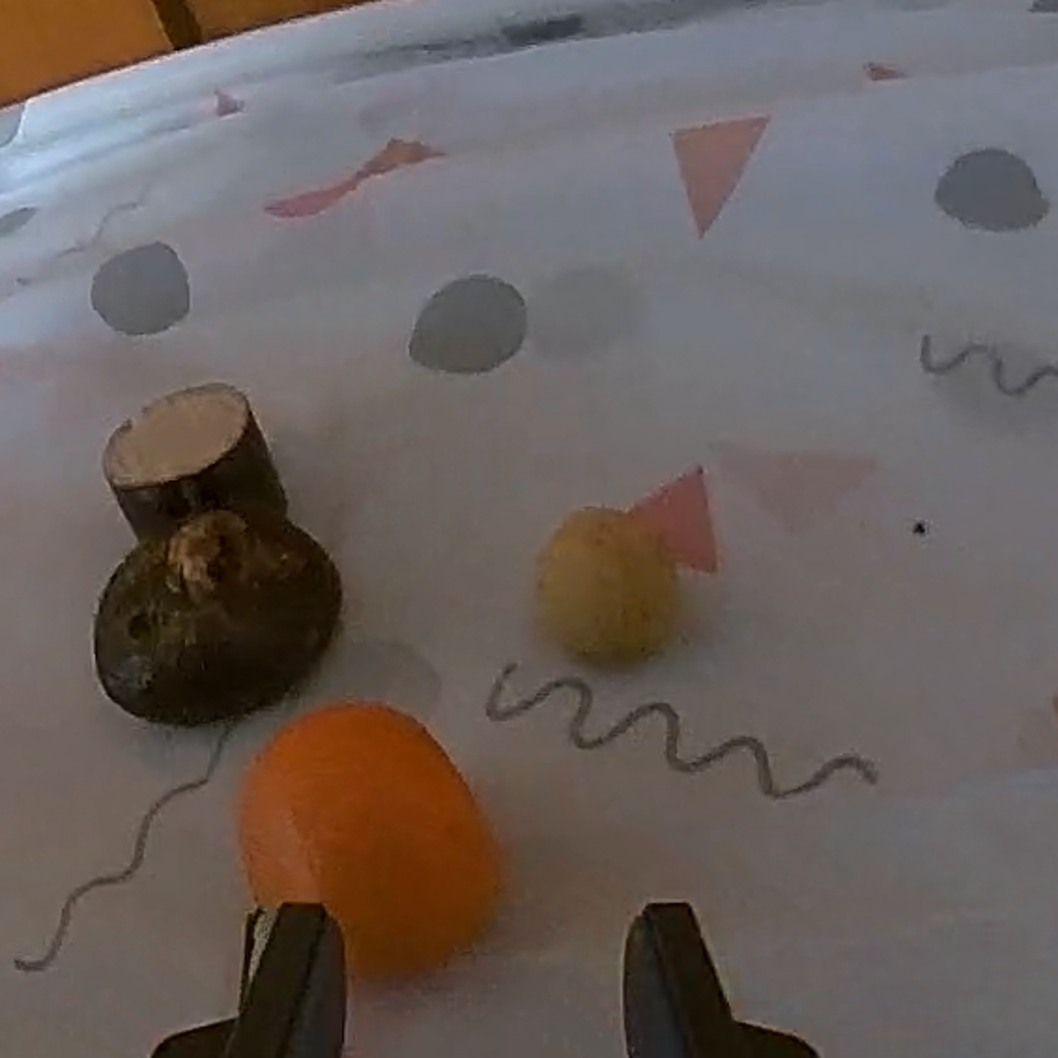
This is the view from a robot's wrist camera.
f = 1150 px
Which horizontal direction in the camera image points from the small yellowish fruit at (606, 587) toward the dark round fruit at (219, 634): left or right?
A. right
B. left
B. left
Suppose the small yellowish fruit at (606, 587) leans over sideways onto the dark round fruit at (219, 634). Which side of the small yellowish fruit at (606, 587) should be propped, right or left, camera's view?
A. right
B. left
B. left
